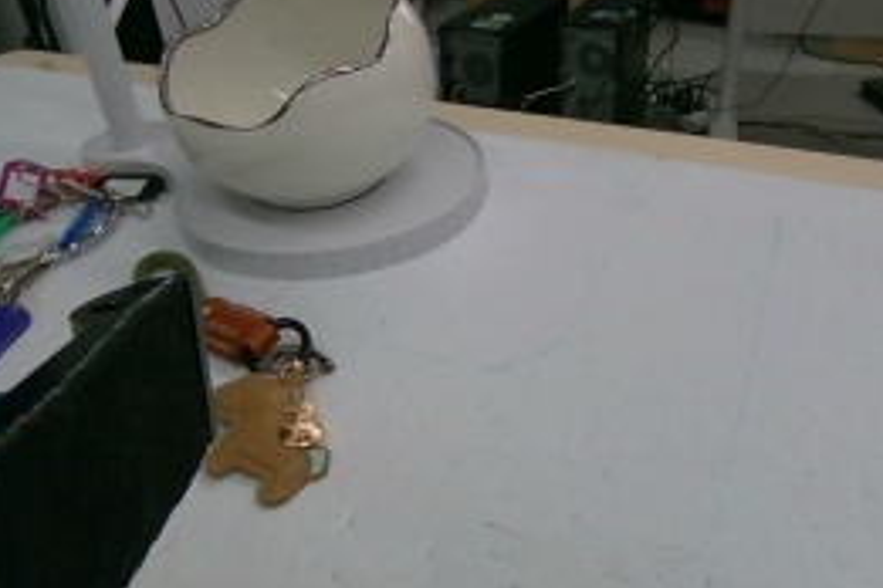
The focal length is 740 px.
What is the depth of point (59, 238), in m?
0.385
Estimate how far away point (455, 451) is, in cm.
25.2
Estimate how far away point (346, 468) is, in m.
0.248
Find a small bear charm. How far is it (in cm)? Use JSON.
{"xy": [268, 447], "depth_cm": 25.0}
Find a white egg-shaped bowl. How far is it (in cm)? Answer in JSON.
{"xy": [329, 25], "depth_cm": 38.5}
